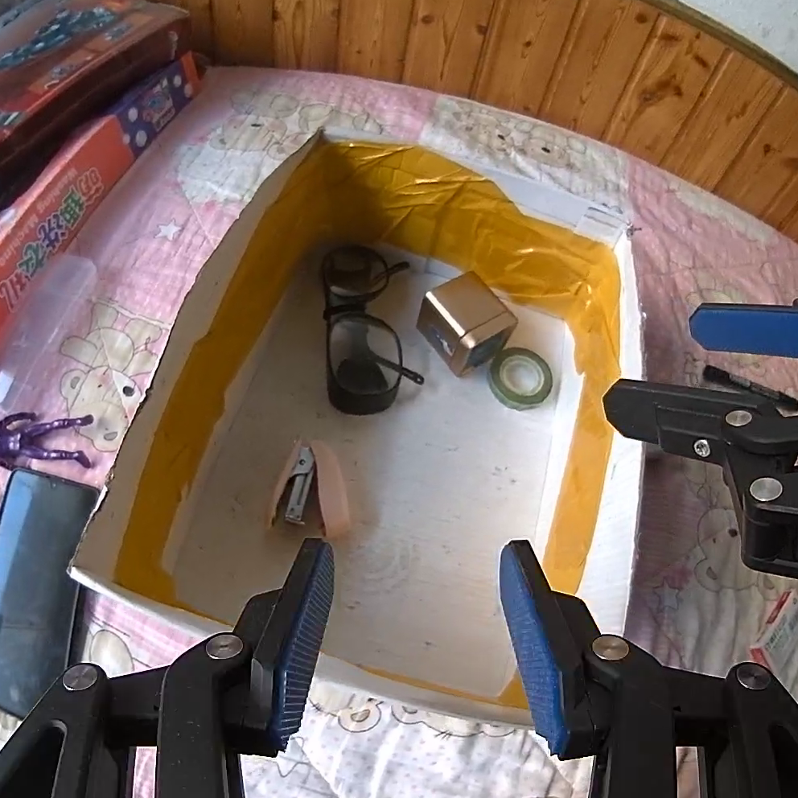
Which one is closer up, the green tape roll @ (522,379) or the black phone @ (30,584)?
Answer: Of the black phone @ (30,584) and the green tape roll @ (522,379), the one nearer the lens is the black phone.
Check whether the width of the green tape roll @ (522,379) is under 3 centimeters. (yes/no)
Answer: no
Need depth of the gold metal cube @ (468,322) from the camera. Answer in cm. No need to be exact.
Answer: The camera is separated from the gold metal cube @ (468,322) by 32 centimeters.
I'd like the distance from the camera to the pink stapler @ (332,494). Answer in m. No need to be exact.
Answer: The pink stapler @ (332,494) lies at roughly 0.29 meters from the camera.
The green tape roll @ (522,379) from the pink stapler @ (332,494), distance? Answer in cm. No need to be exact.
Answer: A string stretched from the green tape roll @ (522,379) to the pink stapler @ (332,494) would measure 16 centimeters.
